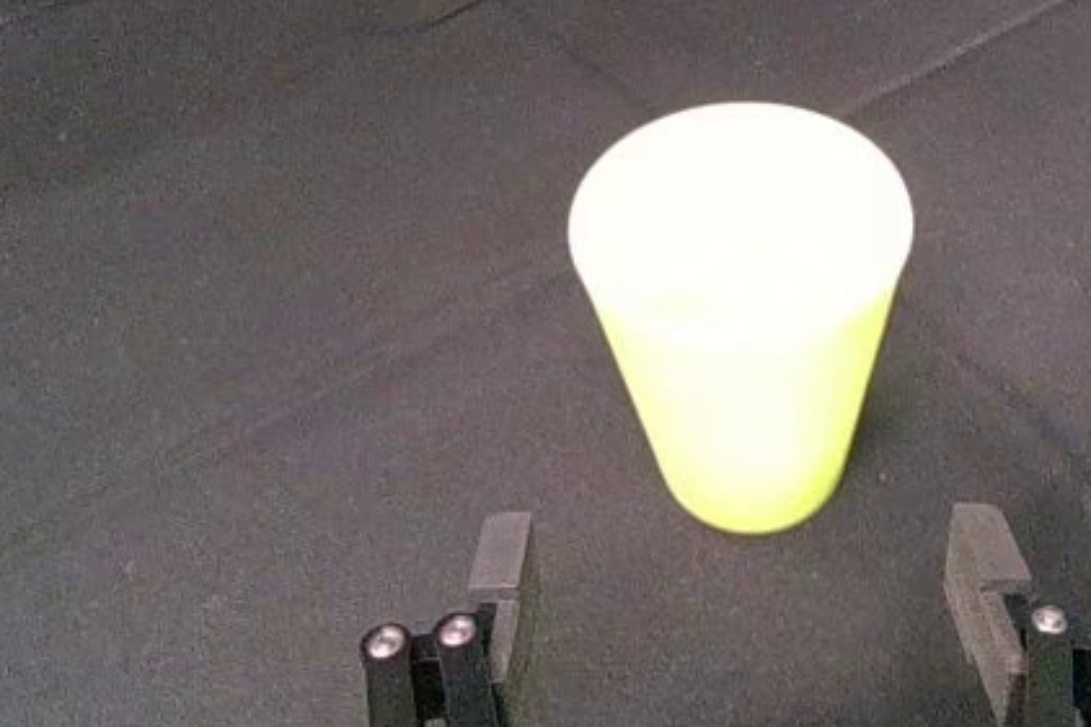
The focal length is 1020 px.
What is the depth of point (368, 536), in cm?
24.0
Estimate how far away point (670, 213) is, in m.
0.211
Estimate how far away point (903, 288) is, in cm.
28.2
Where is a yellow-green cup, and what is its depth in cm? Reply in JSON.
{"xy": [738, 228], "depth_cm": 21.9}
